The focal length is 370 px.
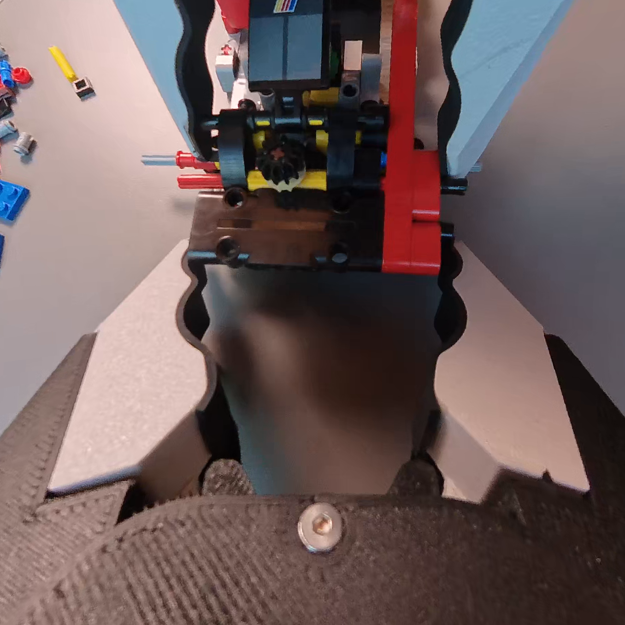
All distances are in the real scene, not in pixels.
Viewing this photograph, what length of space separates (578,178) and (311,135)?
0.120 meters

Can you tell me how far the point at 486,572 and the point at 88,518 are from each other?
5.5cm

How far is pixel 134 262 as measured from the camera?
158 mm

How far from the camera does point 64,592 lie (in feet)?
0.161

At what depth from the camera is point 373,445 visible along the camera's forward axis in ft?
0.455

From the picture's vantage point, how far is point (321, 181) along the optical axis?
10.8 centimetres

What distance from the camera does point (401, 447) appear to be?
13.8cm

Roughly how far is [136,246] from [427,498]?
148 millimetres

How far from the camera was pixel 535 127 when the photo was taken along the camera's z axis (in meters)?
0.153

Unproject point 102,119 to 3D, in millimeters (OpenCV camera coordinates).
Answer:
(-100, -94, 172)

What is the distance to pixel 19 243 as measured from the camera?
0.164 m

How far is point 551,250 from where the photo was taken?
0.144 metres

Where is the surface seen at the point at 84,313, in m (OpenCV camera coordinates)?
(-0.093, -0.001, 0.156)

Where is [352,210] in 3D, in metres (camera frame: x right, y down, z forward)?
(0.012, -0.031, 0.106)

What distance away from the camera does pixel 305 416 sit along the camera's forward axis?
0.467ft

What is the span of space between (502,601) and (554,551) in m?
0.010
